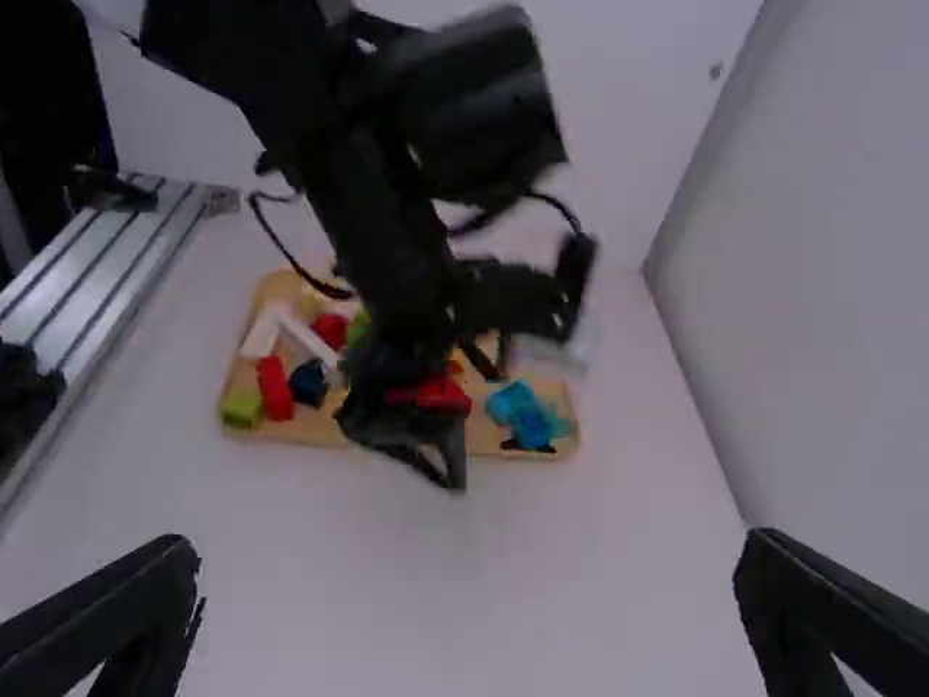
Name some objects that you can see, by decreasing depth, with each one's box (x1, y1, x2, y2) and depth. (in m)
- white block: [238, 303, 287, 360], 0.625 m
- blue toy: [289, 359, 328, 408], 0.571 m
- red block: [257, 356, 295, 421], 0.554 m
- green block: [221, 392, 263, 430], 0.537 m

